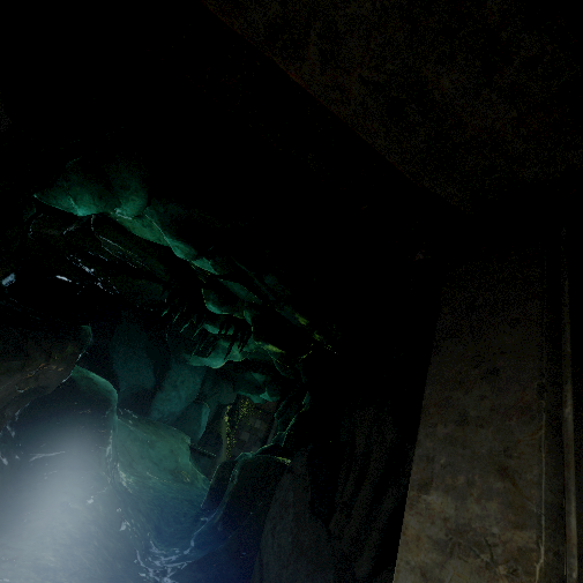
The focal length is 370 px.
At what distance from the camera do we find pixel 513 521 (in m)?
0.92

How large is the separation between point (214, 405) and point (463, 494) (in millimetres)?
29615

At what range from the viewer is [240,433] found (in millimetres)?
35225

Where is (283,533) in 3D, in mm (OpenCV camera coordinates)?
(-92, 3154, 4697)

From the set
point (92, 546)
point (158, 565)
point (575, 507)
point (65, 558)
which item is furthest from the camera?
point (158, 565)

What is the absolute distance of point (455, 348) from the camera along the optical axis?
142 centimetres

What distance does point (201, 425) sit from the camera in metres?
26.4

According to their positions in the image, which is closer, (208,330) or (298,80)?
(298,80)

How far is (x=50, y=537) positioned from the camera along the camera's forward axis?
741 cm

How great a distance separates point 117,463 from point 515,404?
560 inches

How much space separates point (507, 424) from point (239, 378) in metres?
28.2

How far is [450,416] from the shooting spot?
1.28 m

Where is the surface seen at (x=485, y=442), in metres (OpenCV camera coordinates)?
(0.62, 0.48, 1.11)

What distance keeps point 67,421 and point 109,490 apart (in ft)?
8.09

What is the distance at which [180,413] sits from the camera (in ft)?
85.4

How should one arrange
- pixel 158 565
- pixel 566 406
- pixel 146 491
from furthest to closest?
pixel 146 491 → pixel 158 565 → pixel 566 406

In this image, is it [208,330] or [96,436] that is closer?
[96,436]

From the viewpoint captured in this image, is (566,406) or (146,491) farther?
(146,491)

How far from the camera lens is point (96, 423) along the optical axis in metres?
11.5

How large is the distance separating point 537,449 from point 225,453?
34775 millimetres

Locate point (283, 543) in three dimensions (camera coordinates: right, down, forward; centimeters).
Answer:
(-9, 320, 459)

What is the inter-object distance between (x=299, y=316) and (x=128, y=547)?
8.05m

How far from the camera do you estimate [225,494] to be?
12700 millimetres
